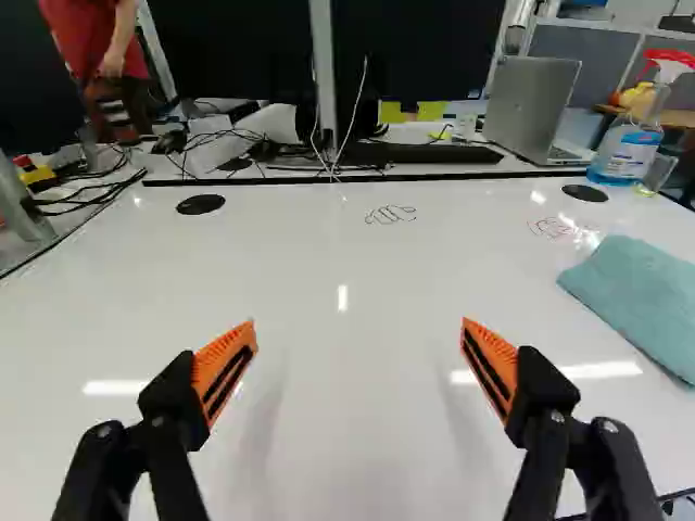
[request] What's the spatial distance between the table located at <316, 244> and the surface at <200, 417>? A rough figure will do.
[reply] Roughly 0.31 m.
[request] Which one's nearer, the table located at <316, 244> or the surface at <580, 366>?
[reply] The surface at <580, 366> is nearer.
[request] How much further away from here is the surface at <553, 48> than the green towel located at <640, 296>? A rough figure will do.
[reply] It's 1.16 m deeper.
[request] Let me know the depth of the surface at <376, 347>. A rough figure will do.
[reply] Close to 0.27 m.
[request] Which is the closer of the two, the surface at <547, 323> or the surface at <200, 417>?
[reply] That would be the surface at <200, 417>.
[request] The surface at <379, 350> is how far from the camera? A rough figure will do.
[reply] The depth is 0.27 m.
